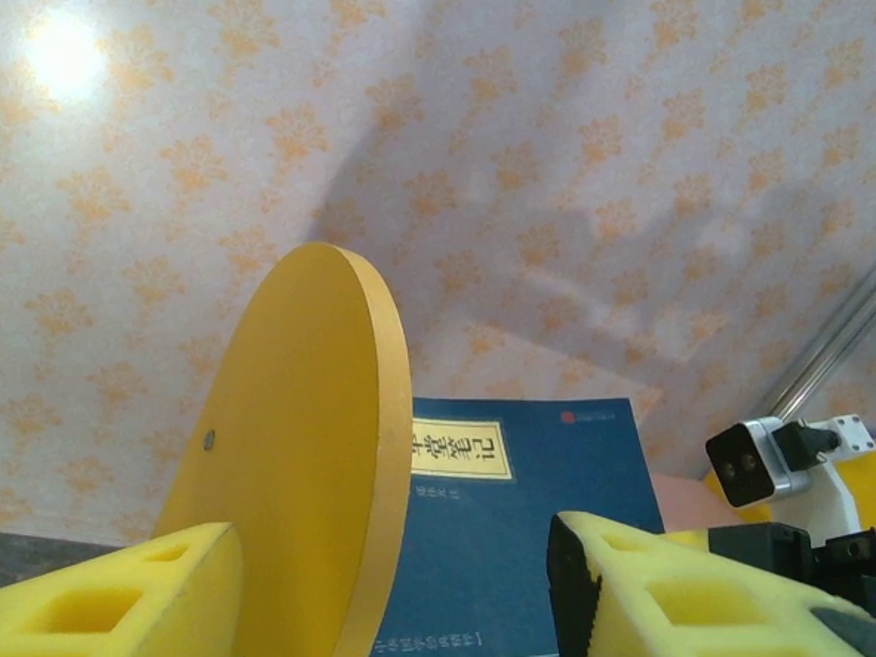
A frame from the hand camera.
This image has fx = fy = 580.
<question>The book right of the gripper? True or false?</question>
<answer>true</answer>
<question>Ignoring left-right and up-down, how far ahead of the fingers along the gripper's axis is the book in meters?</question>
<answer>0.155</answer>
